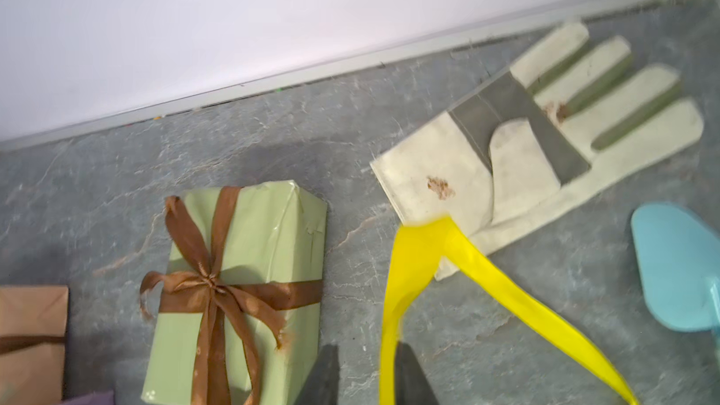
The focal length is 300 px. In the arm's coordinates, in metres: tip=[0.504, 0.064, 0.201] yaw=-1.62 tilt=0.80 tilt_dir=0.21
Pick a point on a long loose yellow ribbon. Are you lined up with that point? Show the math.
Long loose yellow ribbon: at (510, 295)
Spot straight below the gripper: (418, 320)
Error right in the picture ≈ 0.079 m
Error up in the picture ≈ 0.021 m
Picture right, in the arm's axes = (cos(yaw), sin(yaw)) = (cos(-1.62), sin(-1.62)) = (-0.049, -0.999)
Picture up, in the arm's axes = (-sin(yaw), cos(yaw)) = (0.999, -0.049)
Move = error right × picture right + error up × picture up = 0.079 × (-0.049, -0.999) + 0.021 × (0.999, -0.049) = (0.017, -0.080) m
New position = tip + move = (0.504, 0.064) + (0.017, -0.080) = (0.521, -0.016) m
Length of the move = √(0.017² + (-0.080)²) = 0.082 m
Lined up (within 0.02 m)? 0.082 ≥ 0.02, so no
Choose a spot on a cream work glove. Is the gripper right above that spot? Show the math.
Cream work glove: at (510, 157)
Spot straight below the gripper: (418, 320)
Error right in the picture ≈ 0.092 m
Error up in the picture ≈ 0.134 m
Picture right, in the arm's axes = (cos(yaw), sin(yaw)) = (cos(-1.62), sin(-1.62)) = (-0.049, -0.999)
Picture up, in the arm's axes = (-sin(yaw), cos(yaw)) = (0.999, -0.049)
Move = error right × picture right + error up × picture up = 0.092 × (-0.049, -0.999) + 0.134 × (0.999, -0.049) = (0.129, -0.098) m
New position = tip + move = (0.504, 0.064) + (0.129, -0.098) = (0.633, -0.034) m
Length of the move = √(0.129² + (-0.098)²) = 0.162 m
Lined up (within 0.02 m)? 0.162 ≥ 0.02, so no
